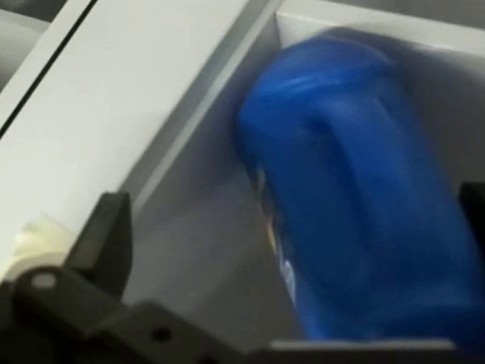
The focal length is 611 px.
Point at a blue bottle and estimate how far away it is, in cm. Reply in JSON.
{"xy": [367, 176], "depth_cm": 15.1}
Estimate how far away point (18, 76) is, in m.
0.201
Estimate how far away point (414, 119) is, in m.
0.163
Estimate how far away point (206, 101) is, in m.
0.189
